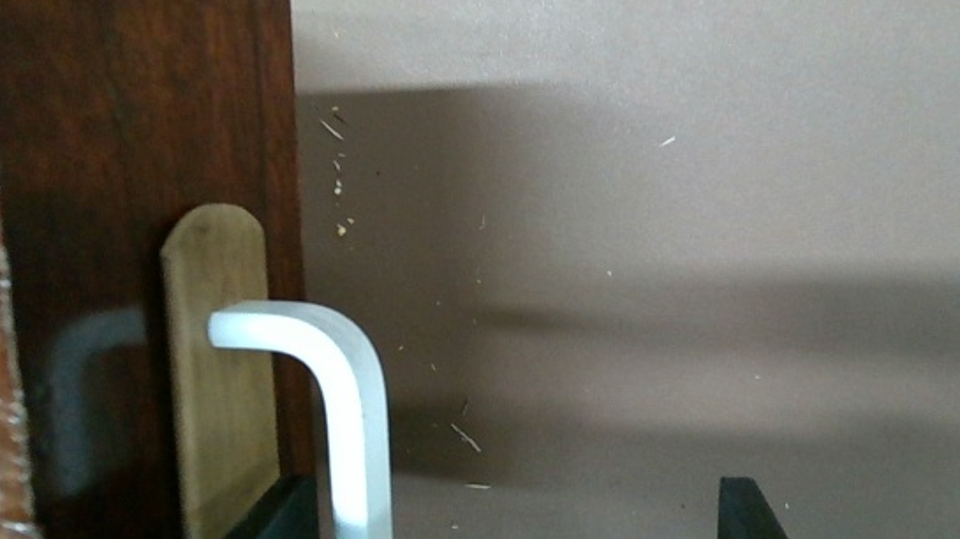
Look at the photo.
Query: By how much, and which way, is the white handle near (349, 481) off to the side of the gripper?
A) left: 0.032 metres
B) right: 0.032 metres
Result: A) left: 0.032 metres
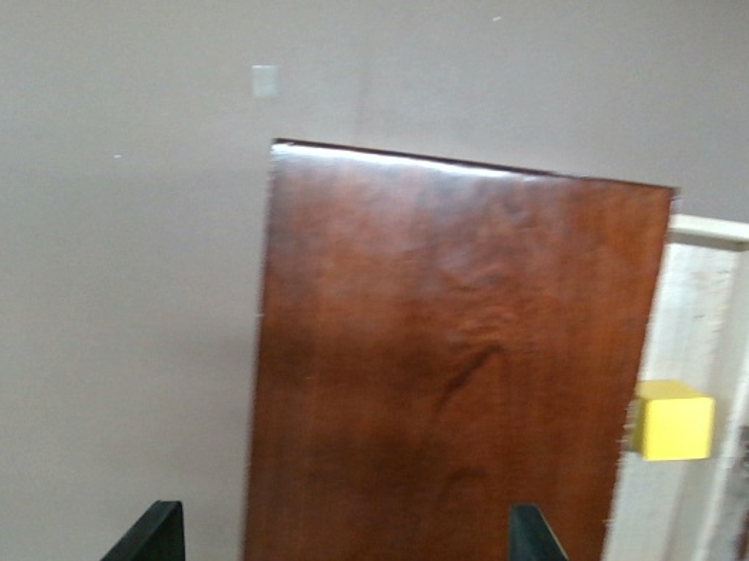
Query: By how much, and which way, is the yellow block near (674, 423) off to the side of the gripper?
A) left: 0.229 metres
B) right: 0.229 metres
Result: B) right: 0.229 metres
